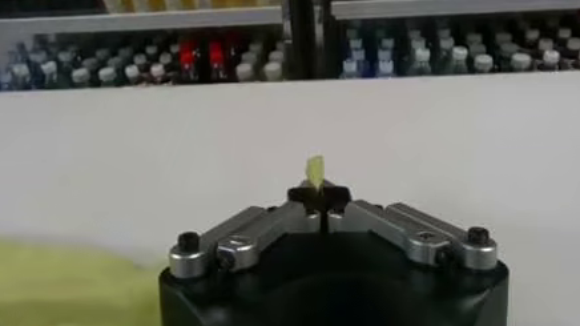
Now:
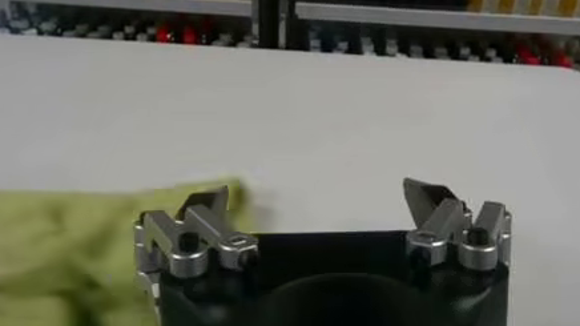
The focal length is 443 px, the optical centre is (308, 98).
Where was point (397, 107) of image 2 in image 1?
[504, 158]
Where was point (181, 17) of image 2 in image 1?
[206, 31]
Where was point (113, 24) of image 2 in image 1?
[135, 45]
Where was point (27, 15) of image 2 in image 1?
[45, 46]
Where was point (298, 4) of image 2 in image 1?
[334, 3]
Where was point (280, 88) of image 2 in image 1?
[334, 142]
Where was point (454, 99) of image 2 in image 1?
out of view
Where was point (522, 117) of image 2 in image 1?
out of view
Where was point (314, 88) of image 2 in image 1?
[381, 137]
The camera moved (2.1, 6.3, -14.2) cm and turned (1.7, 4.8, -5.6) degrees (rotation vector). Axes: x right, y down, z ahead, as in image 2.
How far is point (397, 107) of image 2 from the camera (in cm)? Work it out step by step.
Match in image 1: (504, 158)
Lens distortion: small
With the camera's turn undone = (504, 158) rotated by (-1.7, -4.8, 5.6) degrees = (455, 186)
Parallax in y = 186 − 107 = 79 px
Pixels from centre = 186 − 98 = 88 px
Depth = (focal length × move down − pixels from centre × move ahead) ÷ parallax = (443 × 6.3 − 88 × (-14.2)) ÷ 79 = (2790.9 − (-1249.6)) ÷ 79 = 4040.5 ÷ 79 = 51.1 cm
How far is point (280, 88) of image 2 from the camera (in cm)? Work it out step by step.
Match in image 1: (334, 142)
Lens distortion: small
With the camera's turn undone = (334, 142) rotated by (-1.7, -4.8, 5.6) degrees = (292, 156)
Parallax in y = 156 − 88 = 68 px
Pixels from centre = 156 − 98 = 58 px
Depth = (focal length × move down − pixels from centre × move ahead) ÷ parallax = (443 × 6.3 − 58 × (-14.2)) ÷ 68 = (2790.9 − (-823.6)) ÷ 68 = 3614.5 ÷ 68 = 53.2 cm
